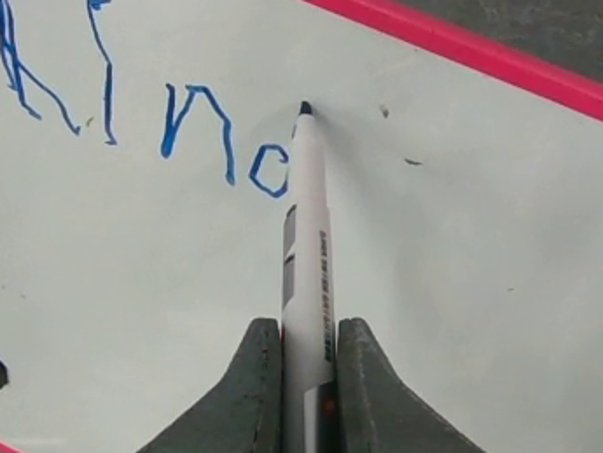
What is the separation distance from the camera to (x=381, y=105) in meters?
0.177

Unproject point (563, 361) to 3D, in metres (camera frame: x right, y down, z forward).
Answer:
(0.071, 0.036, 0.201)

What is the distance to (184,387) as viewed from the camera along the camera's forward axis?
27.9cm

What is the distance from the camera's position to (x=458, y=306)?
0.668 feet

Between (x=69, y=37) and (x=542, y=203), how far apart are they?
128mm

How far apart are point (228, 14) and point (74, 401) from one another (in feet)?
0.656

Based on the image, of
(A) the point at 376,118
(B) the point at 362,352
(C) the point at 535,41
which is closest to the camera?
(B) the point at 362,352

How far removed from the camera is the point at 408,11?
0.544ft

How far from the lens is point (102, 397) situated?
305mm

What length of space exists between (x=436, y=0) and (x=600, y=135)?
26.1 cm

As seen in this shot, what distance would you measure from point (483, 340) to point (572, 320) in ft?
0.085

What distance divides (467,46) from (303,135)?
0.139 ft

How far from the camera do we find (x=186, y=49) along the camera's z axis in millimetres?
189

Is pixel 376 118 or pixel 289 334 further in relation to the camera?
pixel 376 118

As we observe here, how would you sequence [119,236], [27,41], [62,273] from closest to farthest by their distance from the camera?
[27,41] → [119,236] → [62,273]

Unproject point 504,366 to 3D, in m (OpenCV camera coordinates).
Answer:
(0.057, 0.040, 0.211)

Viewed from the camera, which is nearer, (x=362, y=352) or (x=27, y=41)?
(x=362, y=352)

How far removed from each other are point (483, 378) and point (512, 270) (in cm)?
4.2

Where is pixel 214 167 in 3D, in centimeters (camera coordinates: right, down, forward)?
(-2.4, -1.6, 20.8)

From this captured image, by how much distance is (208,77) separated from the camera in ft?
0.628

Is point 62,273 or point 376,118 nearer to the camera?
point 376,118

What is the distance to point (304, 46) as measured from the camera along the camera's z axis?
0.576 feet

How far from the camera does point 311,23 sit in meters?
0.172
